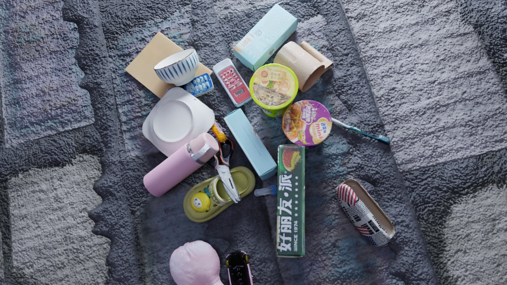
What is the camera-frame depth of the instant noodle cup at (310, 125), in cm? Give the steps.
Edges: (281, 123), (332, 123)
Physical span across the view ≈ 12.0 cm
Span in pixels = 332 - 281 = 51 px
Focal length ≈ 360 px
Distance from the camera = focal length · physical span / span in pixels = 360 · 12.0 / 51 = 84.7 cm
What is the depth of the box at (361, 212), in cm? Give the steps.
Edges: (341, 184), (388, 242)
Physical span across the view ≈ 16.8 cm
Span in pixels = √((388 - 341)² + (242 - 184)²) = 75 px
Distance from the camera = focal length · physical span / span in pixels = 360 · 16.8 / 75 = 80.6 cm
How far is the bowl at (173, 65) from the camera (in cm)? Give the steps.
Edges: (157, 76), (198, 55)
Physical span across the view ≈ 11.7 cm
Span in pixels = √((198 - 157)² + (76 - 55)²) = 46 px
Distance from the camera = focal length · physical span / span in pixels = 360 · 11.7 / 46 = 91.6 cm
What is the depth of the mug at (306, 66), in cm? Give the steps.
Edges: (283, 45), (318, 79)
Physical span across the view ≈ 12.4 cm
Span in pixels = √((318 - 283)² + (79 - 45)²) = 49 px
Distance from the camera = focal length · physical span / span in pixels = 360 · 12.4 / 49 = 91.1 cm
